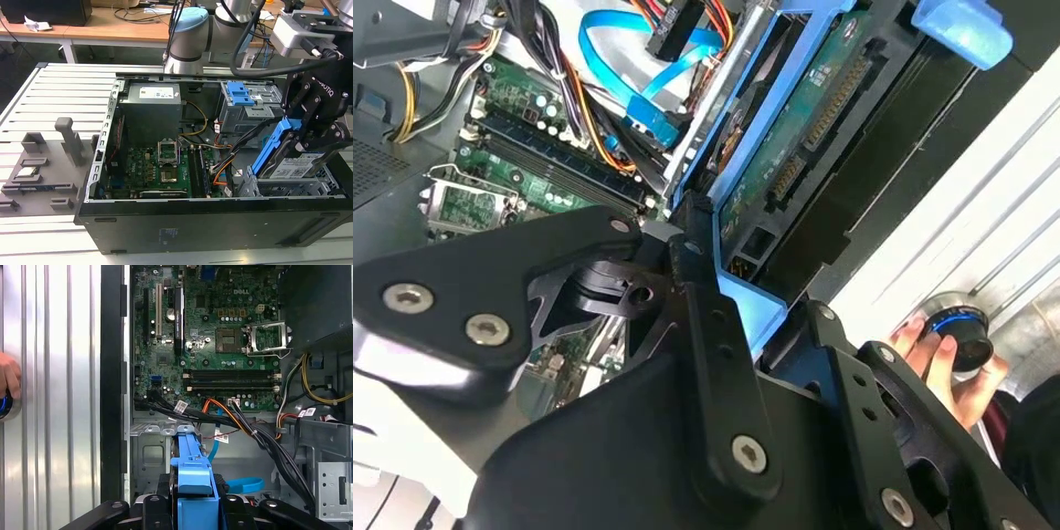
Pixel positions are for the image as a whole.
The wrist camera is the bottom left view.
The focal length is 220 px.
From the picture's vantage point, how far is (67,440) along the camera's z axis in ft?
1.252

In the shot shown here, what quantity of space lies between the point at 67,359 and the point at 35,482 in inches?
8.77

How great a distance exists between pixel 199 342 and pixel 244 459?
0.716 ft

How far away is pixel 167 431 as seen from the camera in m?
0.224

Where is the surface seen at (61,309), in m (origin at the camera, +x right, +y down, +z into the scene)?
(-0.201, -0.161, 0.384)

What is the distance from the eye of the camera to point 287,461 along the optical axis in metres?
0.284

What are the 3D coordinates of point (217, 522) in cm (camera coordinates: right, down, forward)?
(2.2, 6.1, 10.9)

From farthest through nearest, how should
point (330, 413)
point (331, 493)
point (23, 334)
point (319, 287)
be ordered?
point (23, 334) → point (330, 413) → point (319, 287) → point (331, 493)

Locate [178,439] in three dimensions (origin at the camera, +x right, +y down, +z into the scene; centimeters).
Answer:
(0.4, 3.6, 20.3)

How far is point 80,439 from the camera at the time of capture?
1.254 ft

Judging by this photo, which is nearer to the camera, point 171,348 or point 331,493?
point 331,493

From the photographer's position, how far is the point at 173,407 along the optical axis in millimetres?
303

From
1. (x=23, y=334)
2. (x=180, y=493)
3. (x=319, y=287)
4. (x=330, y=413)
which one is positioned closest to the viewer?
(x=180, y=493)

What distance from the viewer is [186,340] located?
0.368 meters

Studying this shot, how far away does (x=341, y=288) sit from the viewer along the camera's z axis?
244 mm

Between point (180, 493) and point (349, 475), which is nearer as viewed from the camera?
point (180, 493)

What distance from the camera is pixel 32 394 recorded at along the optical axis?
38.1 cm

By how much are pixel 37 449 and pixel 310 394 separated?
0.464 m

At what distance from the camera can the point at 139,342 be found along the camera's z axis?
0.367 meters

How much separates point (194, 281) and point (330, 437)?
1.019 ft

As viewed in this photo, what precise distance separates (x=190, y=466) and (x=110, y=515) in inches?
2.02

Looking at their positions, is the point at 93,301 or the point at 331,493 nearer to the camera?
the point at 331,493

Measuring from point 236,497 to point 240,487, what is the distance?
99mm
